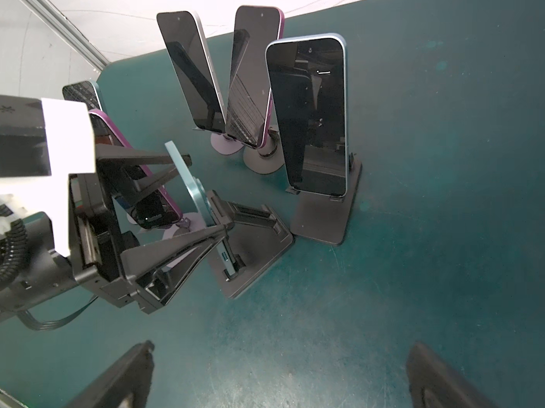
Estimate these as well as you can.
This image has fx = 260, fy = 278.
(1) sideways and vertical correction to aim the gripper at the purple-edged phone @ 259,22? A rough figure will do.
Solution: 2 cm to the left, 13 cm up.
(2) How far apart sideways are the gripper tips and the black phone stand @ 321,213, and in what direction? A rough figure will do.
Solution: 6 cm to the right.
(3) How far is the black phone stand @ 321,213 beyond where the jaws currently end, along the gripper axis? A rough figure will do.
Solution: 23 cm.
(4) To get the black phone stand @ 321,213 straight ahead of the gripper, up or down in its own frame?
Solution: Down.
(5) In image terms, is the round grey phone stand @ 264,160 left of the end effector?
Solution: Yes.
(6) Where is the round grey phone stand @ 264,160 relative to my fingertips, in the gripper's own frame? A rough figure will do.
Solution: 2 cm to the left, 3 cm down, 33 cm forward.
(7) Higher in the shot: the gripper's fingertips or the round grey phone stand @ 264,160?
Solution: The round grey phone stand @ 264,160.
